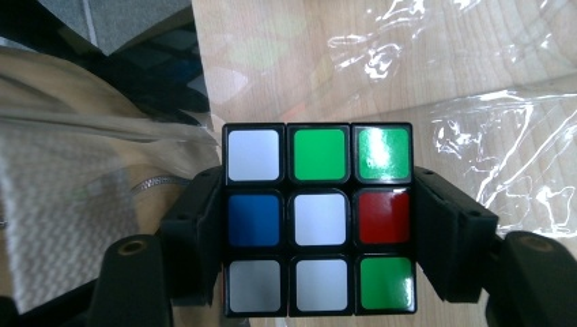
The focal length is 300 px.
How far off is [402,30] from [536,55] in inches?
3.41

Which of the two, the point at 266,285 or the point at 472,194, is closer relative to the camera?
the point at 266,285

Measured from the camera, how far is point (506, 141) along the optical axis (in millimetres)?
197

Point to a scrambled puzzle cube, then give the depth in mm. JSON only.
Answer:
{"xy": [319, 218], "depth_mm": 88}

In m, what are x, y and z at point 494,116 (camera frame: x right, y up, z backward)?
(0.139, 0.031, -0.197)

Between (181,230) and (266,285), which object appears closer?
(181,230)

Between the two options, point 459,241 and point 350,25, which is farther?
point 350,25

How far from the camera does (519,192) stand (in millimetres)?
196

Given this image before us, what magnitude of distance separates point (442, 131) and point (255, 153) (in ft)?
0.535

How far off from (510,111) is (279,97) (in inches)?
6.18

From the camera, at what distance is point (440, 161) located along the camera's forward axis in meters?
0.203

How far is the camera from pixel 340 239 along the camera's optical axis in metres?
0.088

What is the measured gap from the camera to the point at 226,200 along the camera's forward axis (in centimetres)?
8.9

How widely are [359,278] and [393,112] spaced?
5.88 inches

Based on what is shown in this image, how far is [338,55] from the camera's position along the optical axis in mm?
212

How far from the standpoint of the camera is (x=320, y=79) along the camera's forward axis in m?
0.214

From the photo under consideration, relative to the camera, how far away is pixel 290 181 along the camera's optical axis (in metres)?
0.090

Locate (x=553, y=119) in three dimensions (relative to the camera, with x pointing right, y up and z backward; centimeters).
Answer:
(17.3, 2.9, -19.2)
